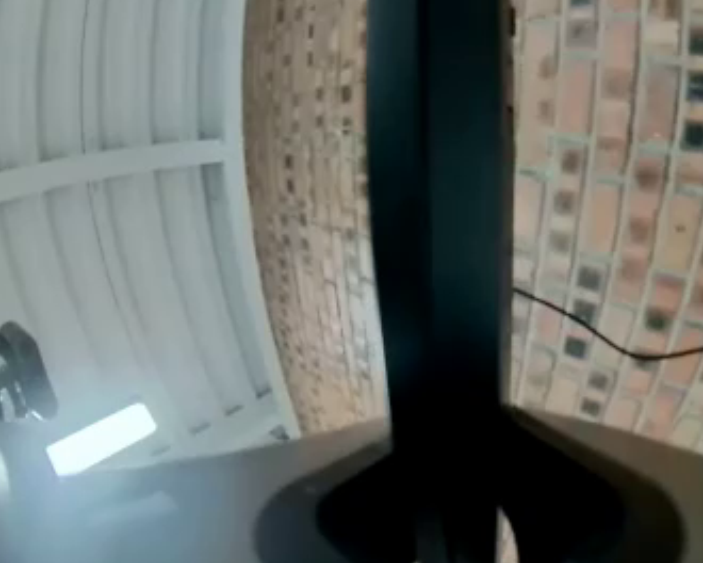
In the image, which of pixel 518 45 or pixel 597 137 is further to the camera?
pixel 518 45

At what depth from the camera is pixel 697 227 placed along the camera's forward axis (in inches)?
9.98

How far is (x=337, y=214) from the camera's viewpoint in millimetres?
885

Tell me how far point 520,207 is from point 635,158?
0.200 m

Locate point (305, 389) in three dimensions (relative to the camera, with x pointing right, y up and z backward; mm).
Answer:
(-224, -492, -1529)

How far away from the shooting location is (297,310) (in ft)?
4.225

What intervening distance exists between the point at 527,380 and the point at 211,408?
1.973 metres

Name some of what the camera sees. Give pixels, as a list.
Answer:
- keyboard (439, 192)

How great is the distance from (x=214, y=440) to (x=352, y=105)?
2088 mm

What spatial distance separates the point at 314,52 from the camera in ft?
2.567

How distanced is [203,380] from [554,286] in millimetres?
1998

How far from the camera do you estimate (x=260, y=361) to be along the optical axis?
214.4 cm

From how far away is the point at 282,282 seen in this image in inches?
51.85

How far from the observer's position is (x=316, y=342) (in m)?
1.246

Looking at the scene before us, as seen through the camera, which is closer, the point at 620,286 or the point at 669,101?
the point at 669,101

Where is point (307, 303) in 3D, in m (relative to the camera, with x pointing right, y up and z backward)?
(-0.155, -0.079, -1.192)

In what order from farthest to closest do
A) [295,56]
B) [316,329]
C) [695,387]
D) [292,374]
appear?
1. [292,374]
2. [316,329]
3. [295,56]
4. [695,387]

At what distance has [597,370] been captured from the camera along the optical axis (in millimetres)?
433
